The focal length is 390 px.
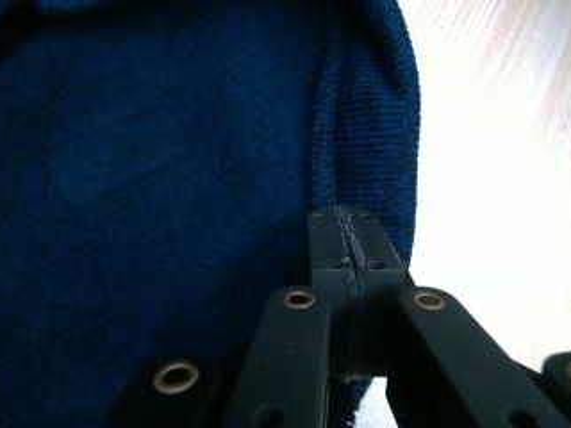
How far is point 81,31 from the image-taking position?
0.326 feet

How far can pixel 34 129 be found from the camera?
0.311 ft

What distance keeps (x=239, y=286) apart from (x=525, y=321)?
0.095m

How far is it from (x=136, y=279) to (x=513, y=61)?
0.487 ft

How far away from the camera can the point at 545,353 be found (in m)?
0.121

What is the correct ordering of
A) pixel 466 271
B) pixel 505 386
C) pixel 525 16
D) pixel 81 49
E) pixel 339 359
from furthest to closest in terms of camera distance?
pixel 525 16, pixel 466 271, pixel 81 49, pixel 339 359, pixel 505 386

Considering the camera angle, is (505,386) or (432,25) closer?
(505,386)

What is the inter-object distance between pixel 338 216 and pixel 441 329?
0.125ft

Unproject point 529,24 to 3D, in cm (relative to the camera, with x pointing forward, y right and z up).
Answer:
(14.5, 9.5, 7.4)

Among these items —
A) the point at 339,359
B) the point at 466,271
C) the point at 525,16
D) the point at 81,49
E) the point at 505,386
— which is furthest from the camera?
the point at 525,16

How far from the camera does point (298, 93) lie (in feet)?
0.347

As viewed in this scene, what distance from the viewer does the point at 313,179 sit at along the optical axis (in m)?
0.101

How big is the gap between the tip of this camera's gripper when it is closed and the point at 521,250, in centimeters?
6.6

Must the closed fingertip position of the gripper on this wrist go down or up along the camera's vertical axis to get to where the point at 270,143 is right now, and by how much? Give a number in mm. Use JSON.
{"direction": "up", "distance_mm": 26}

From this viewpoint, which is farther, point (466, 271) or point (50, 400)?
point (466, 271)

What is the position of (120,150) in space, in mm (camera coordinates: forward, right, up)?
(96, -40, 15)

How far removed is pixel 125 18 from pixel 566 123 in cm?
15.1

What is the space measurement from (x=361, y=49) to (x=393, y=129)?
0.083ft

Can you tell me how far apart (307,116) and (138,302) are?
2.48 inches

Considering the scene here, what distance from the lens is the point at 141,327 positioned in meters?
0.090

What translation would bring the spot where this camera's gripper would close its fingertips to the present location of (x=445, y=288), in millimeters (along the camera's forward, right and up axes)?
(7, 35, -16)

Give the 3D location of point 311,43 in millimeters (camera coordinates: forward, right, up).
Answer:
(110, 8, 49)

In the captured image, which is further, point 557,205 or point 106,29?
point 557,205

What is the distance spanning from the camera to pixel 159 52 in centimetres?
10.2

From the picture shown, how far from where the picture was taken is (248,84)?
0.104 meters

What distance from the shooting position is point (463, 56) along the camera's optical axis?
138mm

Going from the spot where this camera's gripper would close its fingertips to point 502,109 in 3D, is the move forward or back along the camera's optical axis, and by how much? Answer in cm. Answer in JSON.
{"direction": "forward", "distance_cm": 2.3}
